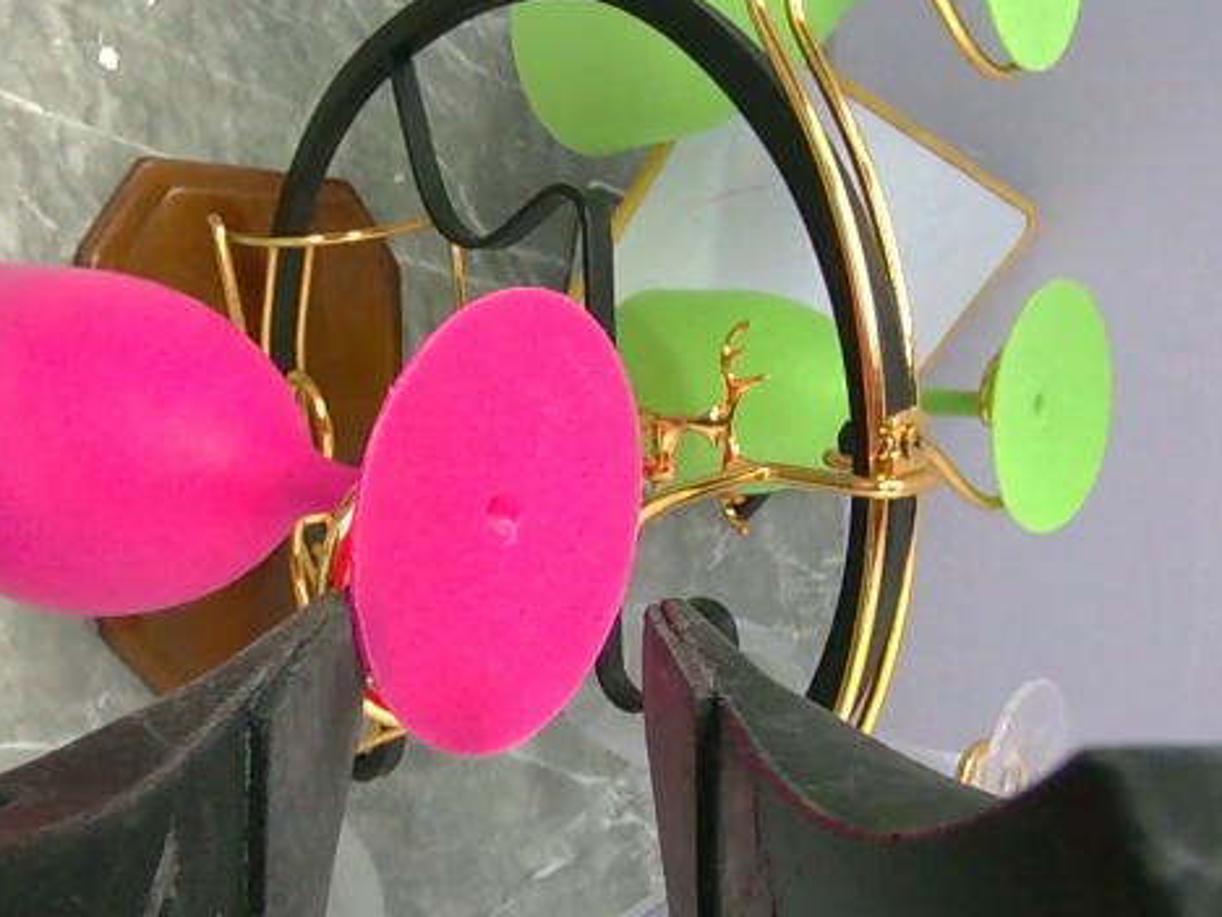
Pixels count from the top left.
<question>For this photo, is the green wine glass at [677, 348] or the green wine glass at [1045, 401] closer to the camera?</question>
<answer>green wine glass at [1045, 401]</answer>
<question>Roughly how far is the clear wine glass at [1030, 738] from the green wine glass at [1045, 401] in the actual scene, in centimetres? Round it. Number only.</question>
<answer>11</answer>
